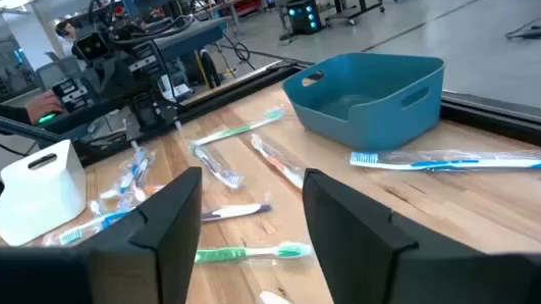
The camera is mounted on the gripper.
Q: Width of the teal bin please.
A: 8.1 inches wide.
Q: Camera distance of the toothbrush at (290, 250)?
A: Its depth is about 12.2 inches.
